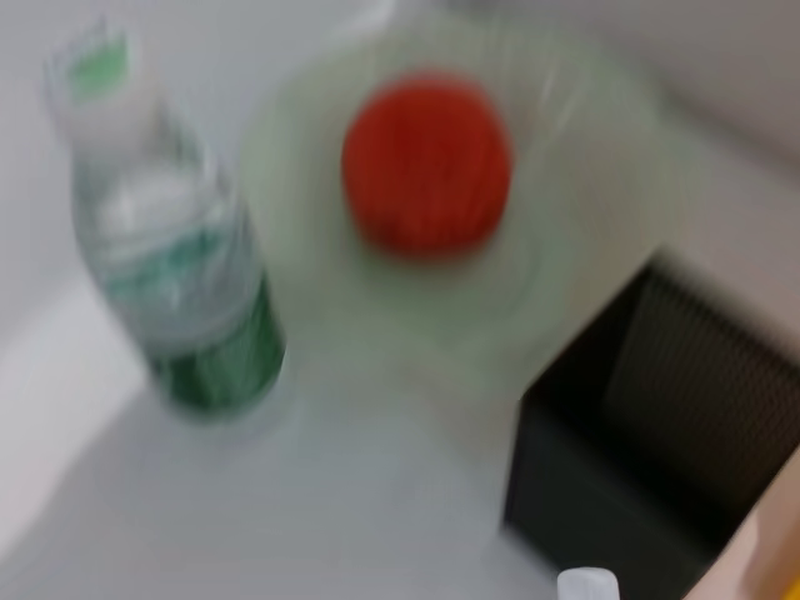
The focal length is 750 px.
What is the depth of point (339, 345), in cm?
37.2
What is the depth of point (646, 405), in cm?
31.0
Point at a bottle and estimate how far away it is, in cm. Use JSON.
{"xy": [159, 218], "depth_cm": 24.6}
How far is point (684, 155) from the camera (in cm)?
42.6
